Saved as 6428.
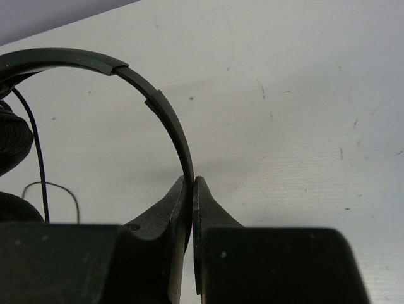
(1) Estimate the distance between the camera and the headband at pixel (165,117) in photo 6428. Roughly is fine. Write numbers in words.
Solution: Eleven centimetres.
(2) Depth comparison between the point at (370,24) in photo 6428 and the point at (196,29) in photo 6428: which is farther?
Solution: The point at (196,29) in photo 6428.
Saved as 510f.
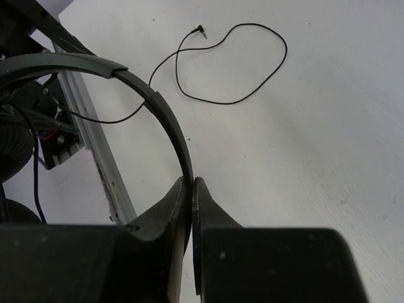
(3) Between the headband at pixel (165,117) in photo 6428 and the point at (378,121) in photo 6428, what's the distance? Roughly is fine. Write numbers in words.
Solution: Thirty-one centimetres.
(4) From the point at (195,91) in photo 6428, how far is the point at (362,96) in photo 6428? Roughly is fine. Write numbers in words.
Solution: Twenty-four centimetres.
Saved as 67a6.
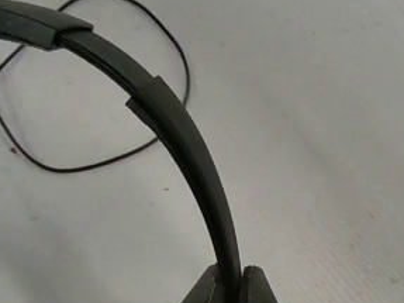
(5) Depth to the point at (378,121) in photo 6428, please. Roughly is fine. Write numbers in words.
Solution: Thirty-one centimetres.
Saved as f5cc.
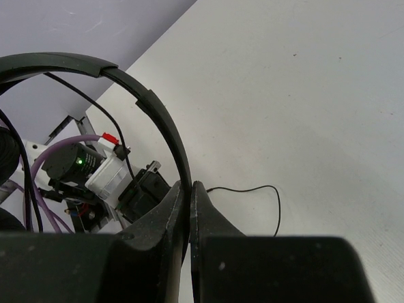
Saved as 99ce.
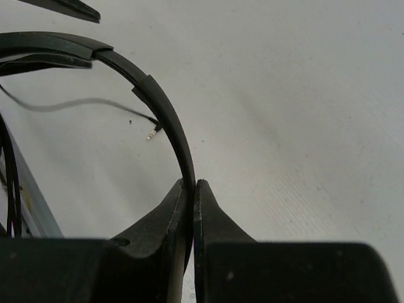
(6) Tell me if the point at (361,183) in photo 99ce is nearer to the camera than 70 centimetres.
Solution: Yes.
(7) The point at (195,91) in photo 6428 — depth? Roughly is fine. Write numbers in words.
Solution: Forty centimetres.
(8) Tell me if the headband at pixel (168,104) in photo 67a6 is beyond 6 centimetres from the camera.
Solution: Yes.
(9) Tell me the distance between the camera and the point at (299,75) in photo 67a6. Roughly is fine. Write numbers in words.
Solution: Thirty-five centimetres.
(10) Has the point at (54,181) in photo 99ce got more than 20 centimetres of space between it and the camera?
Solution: Yes.
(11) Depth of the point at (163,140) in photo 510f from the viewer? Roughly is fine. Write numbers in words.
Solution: Forty-four centimetres.
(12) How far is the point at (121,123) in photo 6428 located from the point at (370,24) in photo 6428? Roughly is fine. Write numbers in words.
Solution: Forty centimetres.
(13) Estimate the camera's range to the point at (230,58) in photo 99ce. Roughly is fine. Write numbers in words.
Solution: Thirty-nine centimetres.
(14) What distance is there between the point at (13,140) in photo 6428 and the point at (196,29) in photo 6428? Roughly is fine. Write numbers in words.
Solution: Thirty-six centimetres.
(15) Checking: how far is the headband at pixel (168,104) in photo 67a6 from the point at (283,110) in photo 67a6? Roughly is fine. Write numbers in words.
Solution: Twenty-three centimetres.
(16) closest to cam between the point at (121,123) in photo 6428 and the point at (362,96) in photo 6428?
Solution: The point at (362,96) in photo 6428.
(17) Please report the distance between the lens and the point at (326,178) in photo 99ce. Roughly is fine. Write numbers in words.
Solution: Thirty-four centimetres.
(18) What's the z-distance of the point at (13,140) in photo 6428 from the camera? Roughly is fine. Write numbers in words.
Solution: Fourteen centimetres.
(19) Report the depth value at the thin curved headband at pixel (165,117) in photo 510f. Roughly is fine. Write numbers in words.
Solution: Eleven centimetres.
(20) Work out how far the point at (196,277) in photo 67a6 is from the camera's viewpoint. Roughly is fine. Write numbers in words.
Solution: Thirty-two centimetres.
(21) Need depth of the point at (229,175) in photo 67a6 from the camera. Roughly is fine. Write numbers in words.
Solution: Thirty-four centimetres.
